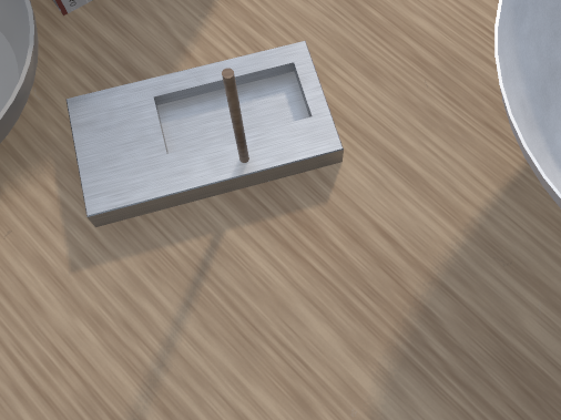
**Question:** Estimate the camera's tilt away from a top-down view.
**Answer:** 22 deg.

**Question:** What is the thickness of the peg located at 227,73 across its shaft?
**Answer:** 0.4 cm.

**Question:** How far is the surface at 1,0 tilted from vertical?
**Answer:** 35 deg.

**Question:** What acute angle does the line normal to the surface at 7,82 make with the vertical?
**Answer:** 0 deg.

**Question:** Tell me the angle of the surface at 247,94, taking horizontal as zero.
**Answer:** 0 deg.

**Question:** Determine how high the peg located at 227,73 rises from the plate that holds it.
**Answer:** 7.0 cm.

